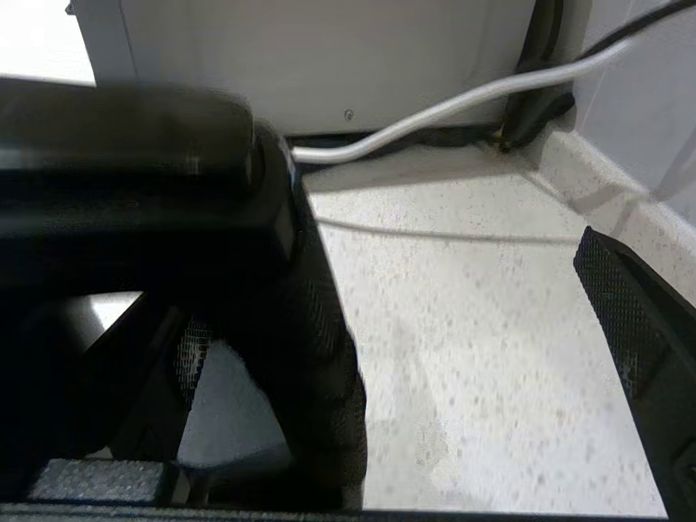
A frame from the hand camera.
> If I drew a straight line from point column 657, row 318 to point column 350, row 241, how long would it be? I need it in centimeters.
About 25.6 cm apart.
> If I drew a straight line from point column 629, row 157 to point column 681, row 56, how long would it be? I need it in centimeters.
About 7.9 cm apart.
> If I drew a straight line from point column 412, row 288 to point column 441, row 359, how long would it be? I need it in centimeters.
About 5.8 cm apart.
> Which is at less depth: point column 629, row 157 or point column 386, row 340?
Point column 386, row 340, I think.
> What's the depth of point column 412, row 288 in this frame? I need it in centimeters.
It's roughly 31.3 cm from the lens.
